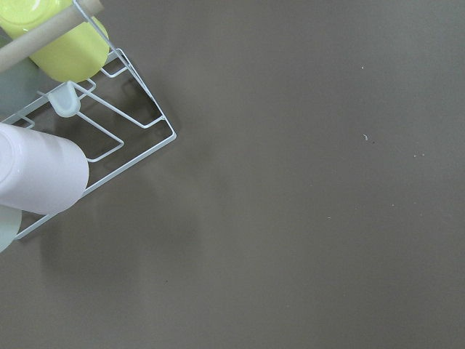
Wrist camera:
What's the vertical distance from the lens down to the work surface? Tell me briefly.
It's 39.3 centimetres up.
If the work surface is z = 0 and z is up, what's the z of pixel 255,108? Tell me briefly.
Its height is 0.0 centimetres.
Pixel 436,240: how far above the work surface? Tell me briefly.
It's 0.0 centimetres up.
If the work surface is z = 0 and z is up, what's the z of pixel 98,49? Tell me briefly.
It's 9.4 centimetres up.
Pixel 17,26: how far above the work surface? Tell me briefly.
It's 15.6 centimetres up.
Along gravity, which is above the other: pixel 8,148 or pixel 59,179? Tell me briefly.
Pixel 8,148 is higher.
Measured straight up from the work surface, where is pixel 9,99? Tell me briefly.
Its height is 9.7 centimetres.
